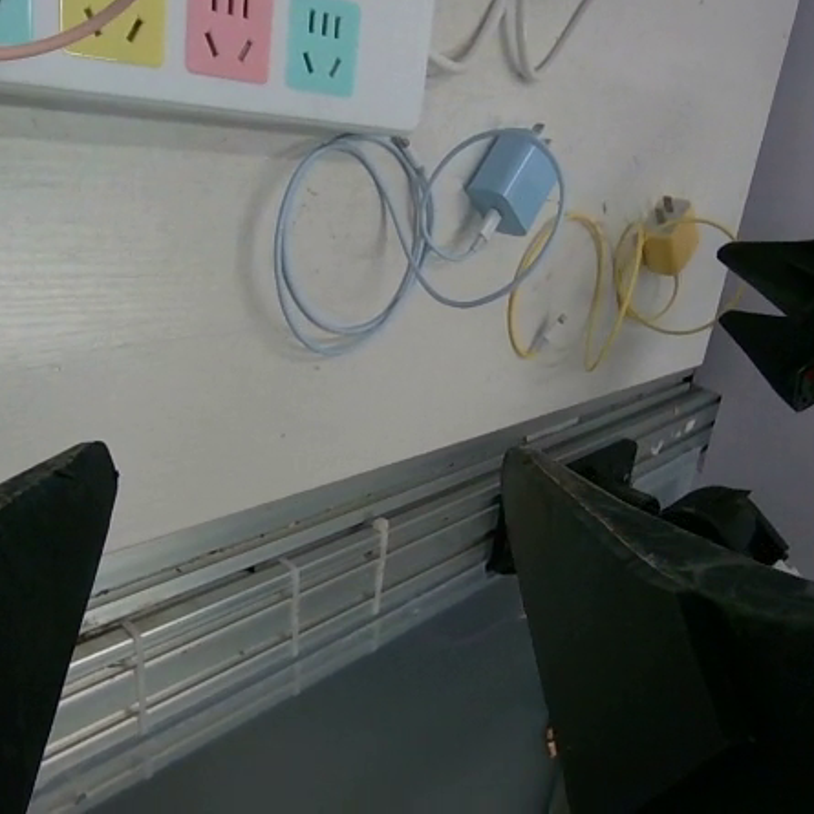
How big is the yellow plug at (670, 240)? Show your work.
Physical size: about 5.8 cm
Edges: (668, 275), (673, 198)
Apparent size = sqrt((673 - 668)^2 + (275 - 198)^2) = 77 px
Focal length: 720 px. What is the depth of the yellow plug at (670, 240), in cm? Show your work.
Depth = focal length * physical size / apparent size = 720 * 5.8 / 77 = 54.2 cm
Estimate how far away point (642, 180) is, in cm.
52.9
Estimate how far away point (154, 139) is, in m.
0.267
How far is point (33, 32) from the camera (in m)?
0.201
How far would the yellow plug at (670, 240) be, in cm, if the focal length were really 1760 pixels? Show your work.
Depth = focal length * physical size / apparent size = 1760 * 5.8 / 77 = 132.6 cm
